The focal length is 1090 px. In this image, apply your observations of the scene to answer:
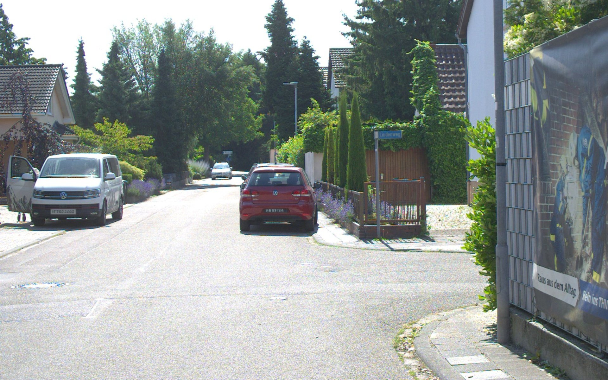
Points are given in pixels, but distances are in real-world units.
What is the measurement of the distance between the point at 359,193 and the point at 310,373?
1652cm

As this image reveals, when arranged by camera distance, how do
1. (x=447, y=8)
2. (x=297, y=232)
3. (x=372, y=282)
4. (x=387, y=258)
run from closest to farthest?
1. (x=372, y=282)
2. (x=387, y=258)
3. (x=297, y=232)
4. (x=447, y=8)

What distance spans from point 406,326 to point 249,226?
16238mm

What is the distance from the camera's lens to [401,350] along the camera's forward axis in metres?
9.00

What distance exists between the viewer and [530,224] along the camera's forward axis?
869 cm

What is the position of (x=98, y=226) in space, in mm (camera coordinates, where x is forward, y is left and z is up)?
(27882, 5224, -1040)

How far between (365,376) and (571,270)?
167 centimetres

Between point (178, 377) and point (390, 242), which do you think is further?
point (390, 242)

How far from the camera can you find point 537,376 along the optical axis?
25.2 feet

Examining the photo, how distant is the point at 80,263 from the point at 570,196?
1193 centimetres

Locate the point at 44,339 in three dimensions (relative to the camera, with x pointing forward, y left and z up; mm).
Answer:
(9814, 2326, -1376)

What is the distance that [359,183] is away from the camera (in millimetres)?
24615

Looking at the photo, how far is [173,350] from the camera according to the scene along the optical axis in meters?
8.99

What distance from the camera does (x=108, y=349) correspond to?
9.15 meters

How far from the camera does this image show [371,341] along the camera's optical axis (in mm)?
9437

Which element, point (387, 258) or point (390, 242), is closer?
point (387, 258)

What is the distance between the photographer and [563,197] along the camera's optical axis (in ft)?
25.4

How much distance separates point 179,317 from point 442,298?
10.1 feet

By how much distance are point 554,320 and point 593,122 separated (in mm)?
1758

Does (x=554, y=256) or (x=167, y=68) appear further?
(x=167, y=68)

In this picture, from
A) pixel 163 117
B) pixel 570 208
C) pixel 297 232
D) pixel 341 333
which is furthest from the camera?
pixel 163 117

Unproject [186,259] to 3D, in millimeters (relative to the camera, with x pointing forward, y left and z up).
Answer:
(17733, 1885, -1191)

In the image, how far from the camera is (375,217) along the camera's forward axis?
71.5ft
